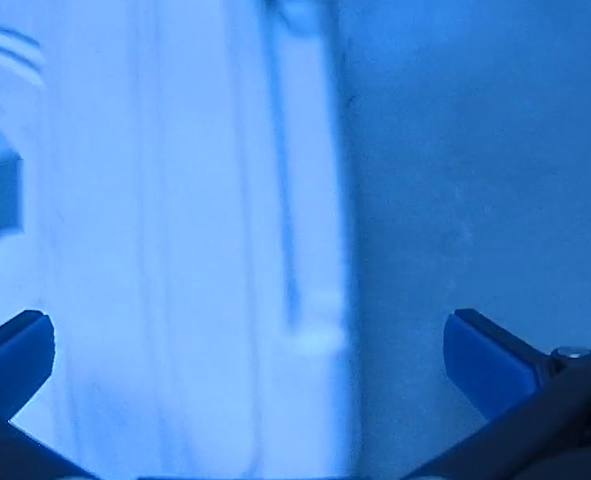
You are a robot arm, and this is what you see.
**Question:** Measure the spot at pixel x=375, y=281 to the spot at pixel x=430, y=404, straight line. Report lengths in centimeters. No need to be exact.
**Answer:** 5 centimeters

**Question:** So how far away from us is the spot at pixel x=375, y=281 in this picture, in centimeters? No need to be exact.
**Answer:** 21 centimeters

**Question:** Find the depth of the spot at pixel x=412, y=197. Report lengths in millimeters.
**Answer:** 210 millimeters

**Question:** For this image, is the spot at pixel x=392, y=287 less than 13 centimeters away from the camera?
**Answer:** No

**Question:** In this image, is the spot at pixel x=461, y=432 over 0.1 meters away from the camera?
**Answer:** Yes

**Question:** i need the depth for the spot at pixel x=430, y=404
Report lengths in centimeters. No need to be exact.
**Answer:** 21 centimeters

